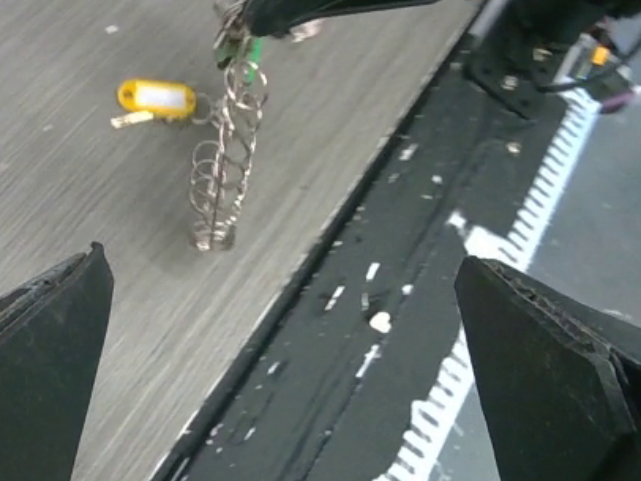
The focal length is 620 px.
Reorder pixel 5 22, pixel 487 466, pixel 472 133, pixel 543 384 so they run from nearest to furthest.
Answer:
1. pixel 543 384
2. pixel 5 22
3. pixel 487 466
4. pixel 472 133

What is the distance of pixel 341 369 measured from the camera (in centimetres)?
38.9

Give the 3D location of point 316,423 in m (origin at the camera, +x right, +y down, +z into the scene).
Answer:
(-0.003, 0.107, 0.375)

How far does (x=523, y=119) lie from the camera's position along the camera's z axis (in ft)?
1.605

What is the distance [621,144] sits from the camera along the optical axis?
0.522 metres

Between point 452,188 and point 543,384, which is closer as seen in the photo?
point 543,384

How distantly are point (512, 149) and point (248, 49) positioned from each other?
28.2 cm

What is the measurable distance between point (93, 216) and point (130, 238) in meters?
0.024

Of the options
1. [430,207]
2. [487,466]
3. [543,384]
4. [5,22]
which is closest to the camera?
[543,384]

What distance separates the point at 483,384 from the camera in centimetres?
13.5

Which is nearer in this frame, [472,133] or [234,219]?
[234,219]

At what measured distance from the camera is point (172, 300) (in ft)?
1.190

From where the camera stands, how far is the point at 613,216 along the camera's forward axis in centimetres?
49.8

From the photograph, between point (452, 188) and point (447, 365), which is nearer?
point (447, 365)

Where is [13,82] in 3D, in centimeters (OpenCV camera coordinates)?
(-18.4, -9.4, 35.7)

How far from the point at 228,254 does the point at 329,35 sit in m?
0.183

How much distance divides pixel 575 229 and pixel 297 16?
32.7cm

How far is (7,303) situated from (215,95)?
314 millimetres

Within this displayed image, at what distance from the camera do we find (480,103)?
479 mm

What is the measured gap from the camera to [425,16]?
0.482m

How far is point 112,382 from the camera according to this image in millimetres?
341

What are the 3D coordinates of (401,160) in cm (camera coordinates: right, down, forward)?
(5.8, -5.8, 44.1)

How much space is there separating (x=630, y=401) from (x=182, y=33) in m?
0.385
